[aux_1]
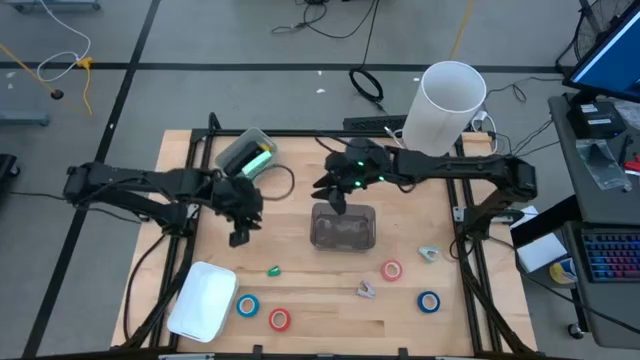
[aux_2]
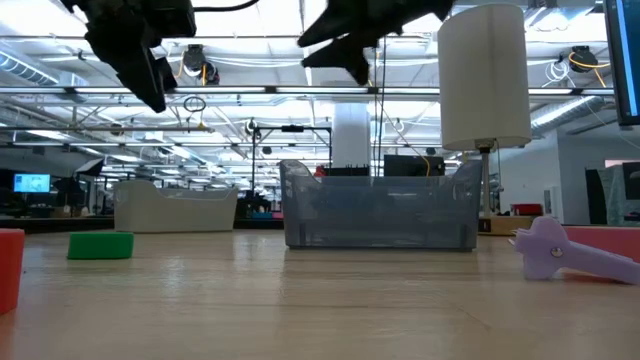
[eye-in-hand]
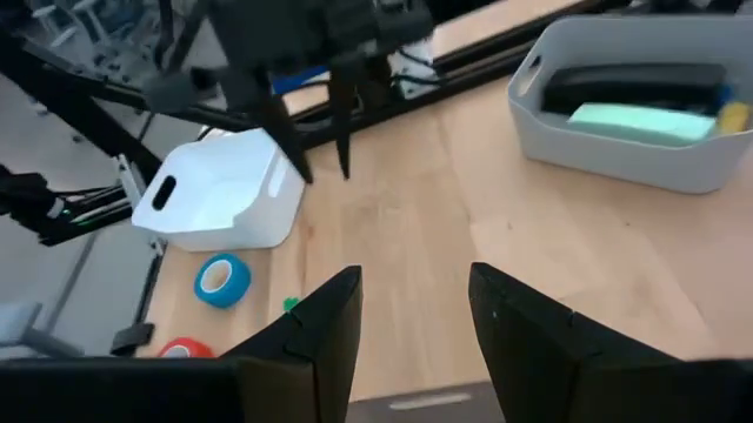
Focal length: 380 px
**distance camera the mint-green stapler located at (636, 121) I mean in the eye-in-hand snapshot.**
13 inches

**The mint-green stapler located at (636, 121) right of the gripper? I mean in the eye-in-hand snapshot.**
yes

